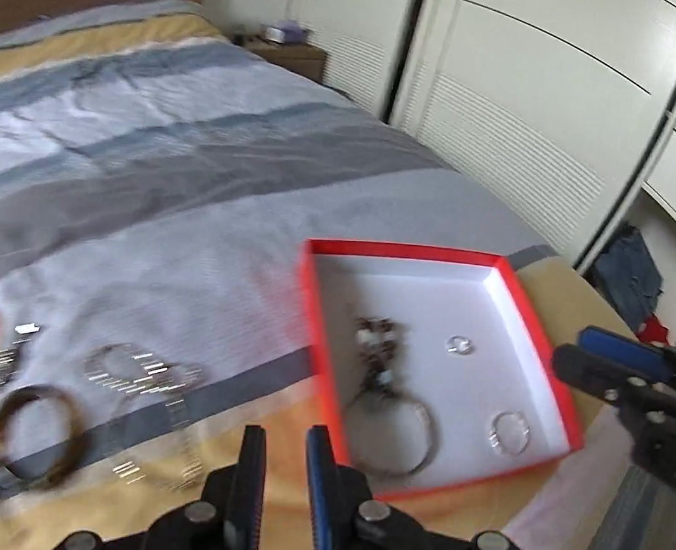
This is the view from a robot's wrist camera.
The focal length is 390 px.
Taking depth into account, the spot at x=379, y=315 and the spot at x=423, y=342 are 4 cm apart.
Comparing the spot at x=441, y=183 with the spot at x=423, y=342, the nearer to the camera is the spot at x=423, y=342.
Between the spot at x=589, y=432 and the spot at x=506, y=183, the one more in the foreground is the spot at x=589, y=432.
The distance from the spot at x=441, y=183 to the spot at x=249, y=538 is 54 cm.
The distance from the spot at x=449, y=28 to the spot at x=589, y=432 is 132 cm.
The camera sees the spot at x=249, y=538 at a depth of 6 cm.
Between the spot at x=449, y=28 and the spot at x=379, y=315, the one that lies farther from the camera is the spot at x=449, y=28.
